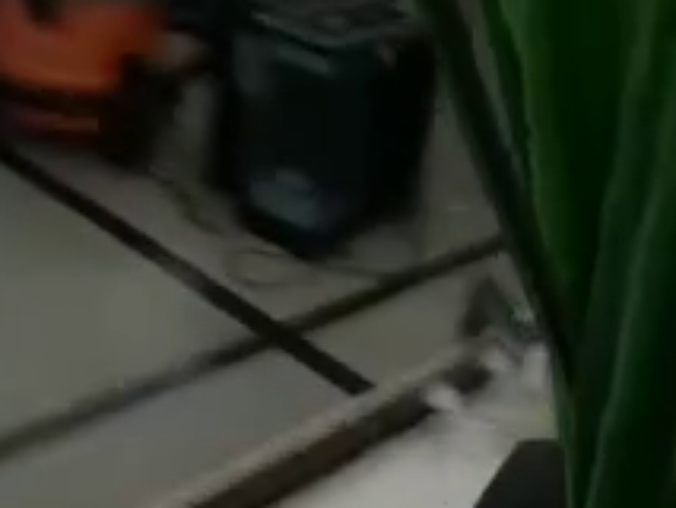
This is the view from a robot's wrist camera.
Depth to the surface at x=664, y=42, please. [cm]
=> 7.0
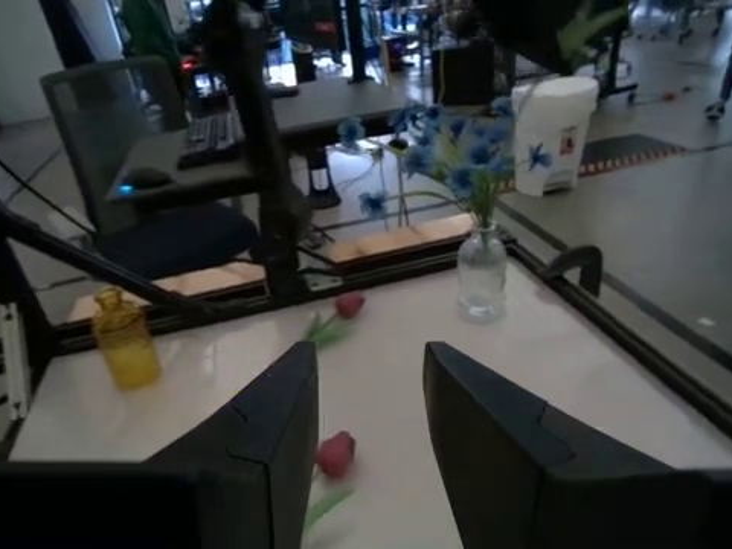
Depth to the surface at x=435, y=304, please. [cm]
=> 72.2
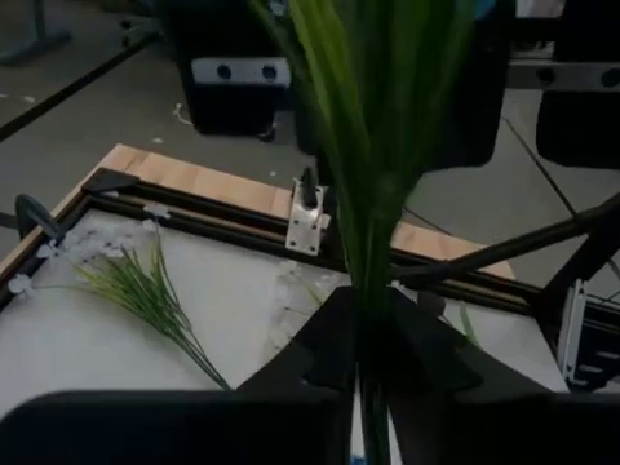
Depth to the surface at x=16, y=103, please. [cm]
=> 233.5
